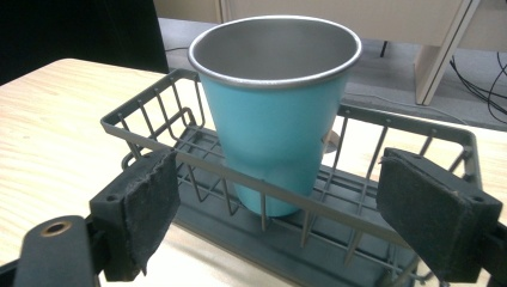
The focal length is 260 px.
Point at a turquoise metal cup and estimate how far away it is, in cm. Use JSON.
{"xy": [275, 113], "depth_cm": 11.3}
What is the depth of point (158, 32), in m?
1.362
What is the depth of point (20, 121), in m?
0.373
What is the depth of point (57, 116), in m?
0.377
